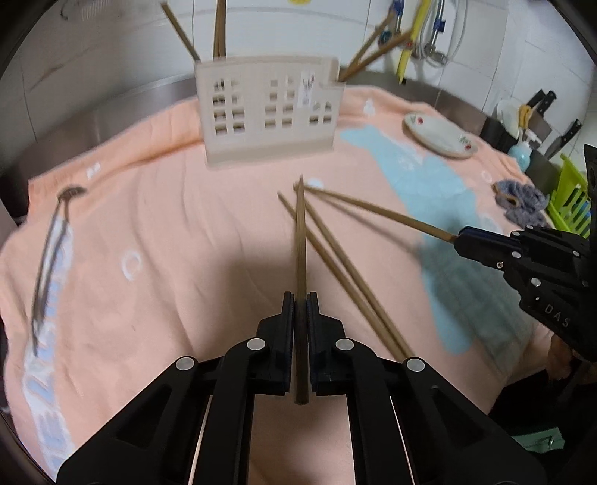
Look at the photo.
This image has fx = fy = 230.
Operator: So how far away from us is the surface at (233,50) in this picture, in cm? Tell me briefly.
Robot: I'd say 26.5 centimeters.
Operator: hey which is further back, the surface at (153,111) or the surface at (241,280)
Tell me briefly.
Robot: The surface at (153,111).
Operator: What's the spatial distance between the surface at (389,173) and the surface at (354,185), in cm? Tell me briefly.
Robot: About 7.4 centimeters apart.
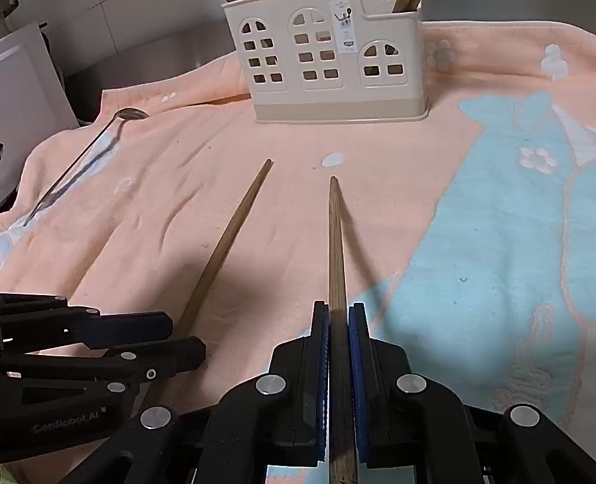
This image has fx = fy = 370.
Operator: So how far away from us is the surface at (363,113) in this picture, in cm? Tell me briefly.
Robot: I'd say 34.2 centimeters.
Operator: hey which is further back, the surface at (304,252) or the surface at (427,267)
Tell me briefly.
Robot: The surface at (304,252).
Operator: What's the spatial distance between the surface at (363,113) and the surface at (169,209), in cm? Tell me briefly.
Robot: About 20.3 centimeters apart.
